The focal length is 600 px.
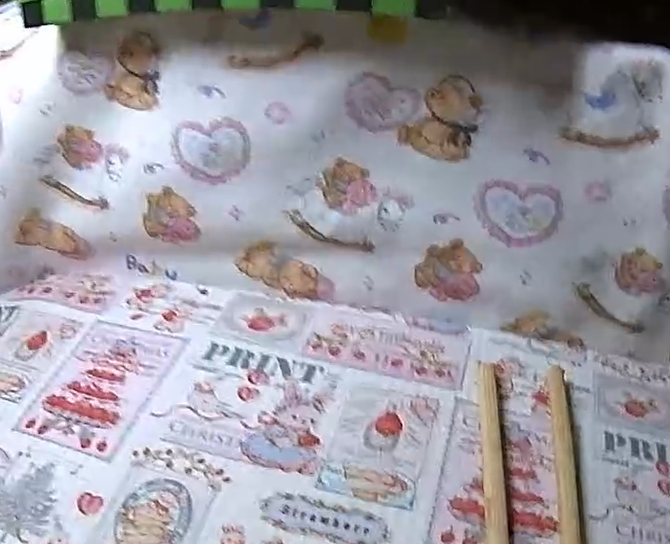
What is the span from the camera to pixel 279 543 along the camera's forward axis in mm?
183

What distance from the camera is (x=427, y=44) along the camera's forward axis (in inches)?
8.39

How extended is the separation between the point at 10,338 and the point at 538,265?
257 mm

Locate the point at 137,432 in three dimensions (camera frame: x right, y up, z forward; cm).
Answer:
(-8.0, -5.9, 22.3)

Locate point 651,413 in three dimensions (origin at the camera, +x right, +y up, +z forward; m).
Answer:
(0.141, -0.059, 0.236)

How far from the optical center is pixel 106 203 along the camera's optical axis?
0.28 m

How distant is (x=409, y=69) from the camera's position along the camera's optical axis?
0.22 metres

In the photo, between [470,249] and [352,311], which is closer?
[470,249]

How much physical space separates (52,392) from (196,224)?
10.1cm

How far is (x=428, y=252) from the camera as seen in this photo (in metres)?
0.27

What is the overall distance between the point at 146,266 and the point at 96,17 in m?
0.14

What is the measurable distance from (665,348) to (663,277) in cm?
4.6

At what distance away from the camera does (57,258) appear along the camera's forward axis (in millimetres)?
310

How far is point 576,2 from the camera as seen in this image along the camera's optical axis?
214 millimetres

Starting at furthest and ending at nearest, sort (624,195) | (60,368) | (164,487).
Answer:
(60,368) → (624,195) → (164,487)

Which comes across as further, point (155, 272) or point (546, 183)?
point (155, 272)

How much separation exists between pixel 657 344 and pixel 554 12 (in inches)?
6.49

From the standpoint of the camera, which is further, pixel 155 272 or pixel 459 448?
pixel 155 272

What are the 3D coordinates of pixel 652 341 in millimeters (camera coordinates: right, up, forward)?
(153, -28, 260)

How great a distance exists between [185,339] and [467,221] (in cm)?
13.6

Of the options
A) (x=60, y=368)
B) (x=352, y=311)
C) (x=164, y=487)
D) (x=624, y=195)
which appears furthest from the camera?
(x=352, y=311)

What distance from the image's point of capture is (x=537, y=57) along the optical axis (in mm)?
206

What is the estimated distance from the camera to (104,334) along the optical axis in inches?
10.78
